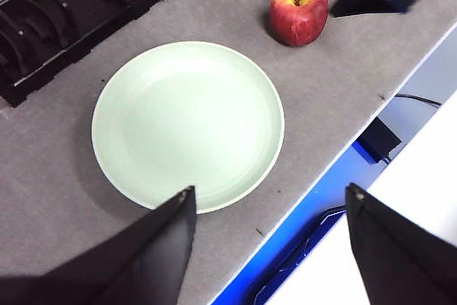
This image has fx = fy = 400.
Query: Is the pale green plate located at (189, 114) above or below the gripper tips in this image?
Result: The pale green plate located at (189, 114) appears above the gripper tips in the image.
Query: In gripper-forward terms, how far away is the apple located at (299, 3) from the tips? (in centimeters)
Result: 37.2 cm from the fingertips.
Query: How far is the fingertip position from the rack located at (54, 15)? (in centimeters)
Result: About 43.9 cm.
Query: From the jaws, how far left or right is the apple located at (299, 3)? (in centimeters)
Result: From here, 3.2 cm to the right.
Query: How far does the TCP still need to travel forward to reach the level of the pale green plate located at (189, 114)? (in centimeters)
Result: Estimated 31.0 cm.
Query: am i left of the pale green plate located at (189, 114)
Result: No
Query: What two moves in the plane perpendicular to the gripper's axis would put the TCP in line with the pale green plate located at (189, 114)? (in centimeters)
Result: It's 9.3 cm to the left and 8.4 cm down in the gripper's frame.
